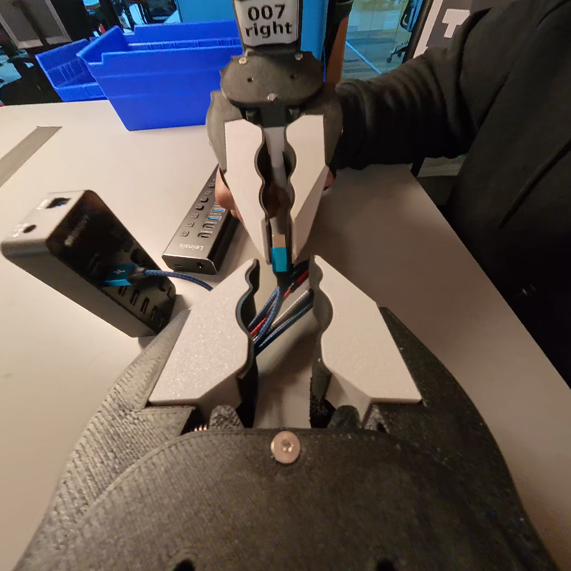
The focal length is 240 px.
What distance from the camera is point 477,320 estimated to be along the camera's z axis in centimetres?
20.2

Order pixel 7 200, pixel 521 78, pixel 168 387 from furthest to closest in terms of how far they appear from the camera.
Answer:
pixel 7 200
pixel 521 78
pixel 168 387

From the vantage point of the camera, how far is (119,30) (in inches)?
17.67

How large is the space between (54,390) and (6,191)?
1.081ft

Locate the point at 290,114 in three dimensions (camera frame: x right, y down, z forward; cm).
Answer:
(0.4, -11.9, 16.7)

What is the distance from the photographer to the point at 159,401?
2.49 inches

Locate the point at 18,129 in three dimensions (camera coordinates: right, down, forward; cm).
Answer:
(-49.3, -28.8, 44.2)

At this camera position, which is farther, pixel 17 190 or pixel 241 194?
pixel 17 190

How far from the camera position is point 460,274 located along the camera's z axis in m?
0.231

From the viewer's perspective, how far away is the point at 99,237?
0.139 meters

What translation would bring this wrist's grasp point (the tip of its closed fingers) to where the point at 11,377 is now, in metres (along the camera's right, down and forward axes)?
(-0.209, 0.086, 0.030)

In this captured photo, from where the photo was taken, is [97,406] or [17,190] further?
[17,190]

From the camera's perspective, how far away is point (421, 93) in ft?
0.949

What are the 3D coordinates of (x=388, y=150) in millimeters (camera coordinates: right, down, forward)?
(136, -179, 317)

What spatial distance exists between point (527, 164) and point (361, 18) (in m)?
5.340

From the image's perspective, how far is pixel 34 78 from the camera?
1.649 meters

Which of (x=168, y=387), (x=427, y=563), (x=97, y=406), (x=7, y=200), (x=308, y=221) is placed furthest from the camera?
(x=7, y=200)

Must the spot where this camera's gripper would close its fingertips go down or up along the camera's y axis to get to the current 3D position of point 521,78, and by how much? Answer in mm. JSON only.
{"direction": "up", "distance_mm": 172}

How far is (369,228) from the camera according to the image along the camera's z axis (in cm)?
27.0

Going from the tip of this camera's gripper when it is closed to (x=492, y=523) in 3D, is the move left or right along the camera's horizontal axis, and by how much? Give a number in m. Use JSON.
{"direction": "right", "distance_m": 0.036}

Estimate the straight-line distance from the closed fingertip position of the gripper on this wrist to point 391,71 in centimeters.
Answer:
32.0

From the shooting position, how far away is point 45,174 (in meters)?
0.349

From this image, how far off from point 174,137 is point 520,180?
476mm

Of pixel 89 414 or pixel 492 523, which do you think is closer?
pixel 492 523

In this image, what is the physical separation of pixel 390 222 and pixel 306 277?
0.174 metres

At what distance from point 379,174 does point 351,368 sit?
334mm

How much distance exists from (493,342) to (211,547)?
0.769 ft
